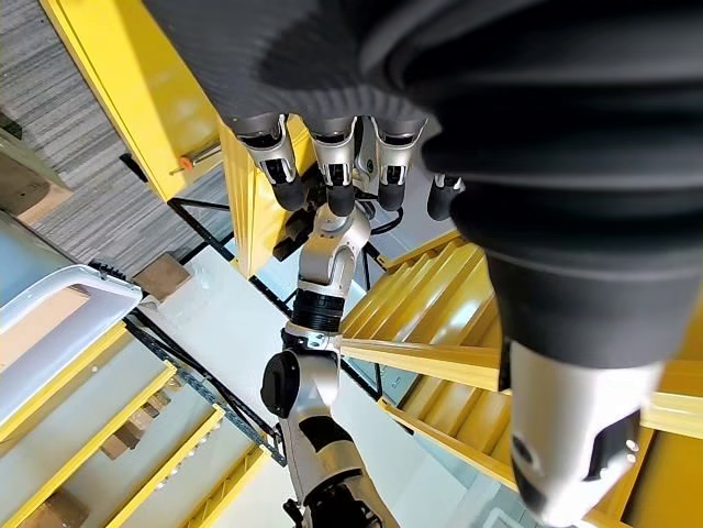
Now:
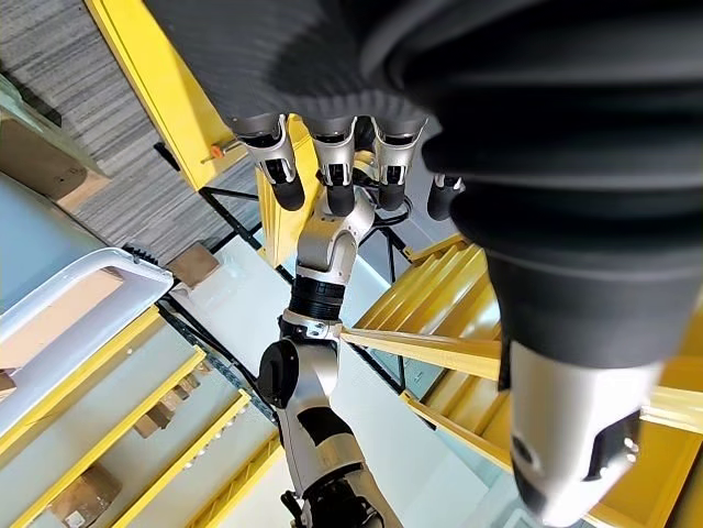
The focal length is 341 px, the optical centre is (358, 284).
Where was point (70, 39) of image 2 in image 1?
[32, 51]
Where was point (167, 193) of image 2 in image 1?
[133, 204]
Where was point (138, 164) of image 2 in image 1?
[103, 175]
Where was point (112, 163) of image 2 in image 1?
[75, 175]
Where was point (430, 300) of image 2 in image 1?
[403, 308]
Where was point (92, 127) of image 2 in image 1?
[55, 139]
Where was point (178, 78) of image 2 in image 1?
[145, 90]
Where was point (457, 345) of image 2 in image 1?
[428, 352]
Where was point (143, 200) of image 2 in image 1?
[108, 212]
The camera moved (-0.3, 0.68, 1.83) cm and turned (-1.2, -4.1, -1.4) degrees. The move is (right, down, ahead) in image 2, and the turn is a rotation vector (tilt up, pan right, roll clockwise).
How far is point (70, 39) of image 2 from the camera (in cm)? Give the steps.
Same point in image 1: (32, 51)
Lens distortion: small
With the camera's turn undone = (32, 51) rotated by (1.2, 4.1, 1.4) degrees = (77, 48)
Parallax in y = 48 - 39 = 9 px, too small to triangulate
Depth ≈ 77.5 cm
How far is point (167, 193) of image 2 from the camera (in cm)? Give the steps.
Same point in image 1: (133, 204)
Lens distortion: small
With the camera's turn undone = (133, 204) rotated by (1.2, 4.1, 1.4) degrees = (167, 195)
Parallax in y = 195 - 193 = 2 px, too small to triangulate
Depth ≈ 167.3 cm
